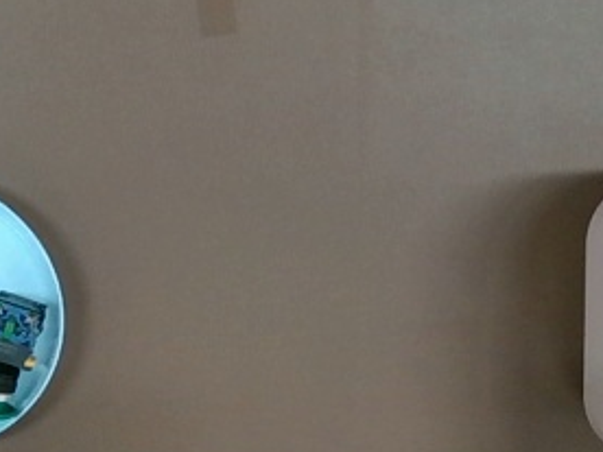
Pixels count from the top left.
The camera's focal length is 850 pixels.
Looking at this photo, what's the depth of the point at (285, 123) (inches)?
About 22.2 inches
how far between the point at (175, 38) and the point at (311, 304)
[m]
About 0.198 metres
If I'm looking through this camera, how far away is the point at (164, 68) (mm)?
About 555 millimetres
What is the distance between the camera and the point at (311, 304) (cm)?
About 57.8 centimetres
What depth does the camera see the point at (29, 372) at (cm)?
About 55.3 centimetres
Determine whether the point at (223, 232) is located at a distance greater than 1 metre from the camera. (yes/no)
No
